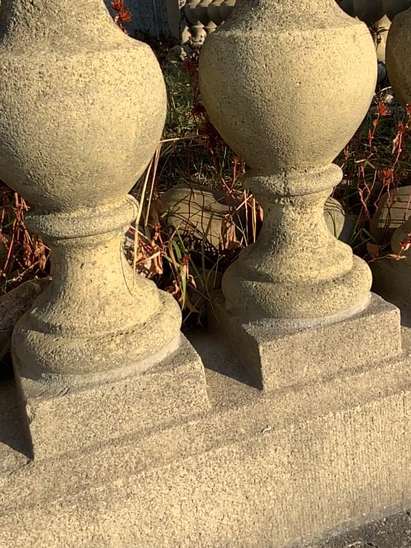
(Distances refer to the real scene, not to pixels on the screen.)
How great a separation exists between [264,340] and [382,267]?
250mm

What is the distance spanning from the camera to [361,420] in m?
0.88

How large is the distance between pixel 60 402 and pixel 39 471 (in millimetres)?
71

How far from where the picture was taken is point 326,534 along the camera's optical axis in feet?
2.98

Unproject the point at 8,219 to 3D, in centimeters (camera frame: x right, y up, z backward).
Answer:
(-24, 7, -91)

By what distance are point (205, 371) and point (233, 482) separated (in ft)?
0.42

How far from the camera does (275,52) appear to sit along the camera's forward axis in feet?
2.45

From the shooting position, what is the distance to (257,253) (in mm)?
885

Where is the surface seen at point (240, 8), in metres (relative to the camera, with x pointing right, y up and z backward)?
(0.04, 0.28, -0.77)

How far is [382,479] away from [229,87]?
52 centimetres

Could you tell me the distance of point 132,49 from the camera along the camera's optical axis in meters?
0.72

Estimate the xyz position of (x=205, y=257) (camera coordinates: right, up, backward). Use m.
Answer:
(0.00, 0.02, -1.02)

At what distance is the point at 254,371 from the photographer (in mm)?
874

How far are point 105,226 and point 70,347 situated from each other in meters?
0.13

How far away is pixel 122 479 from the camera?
80 centimetres

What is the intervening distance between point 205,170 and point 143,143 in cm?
26

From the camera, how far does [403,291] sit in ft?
3.23

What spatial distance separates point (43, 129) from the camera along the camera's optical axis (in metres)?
0.68
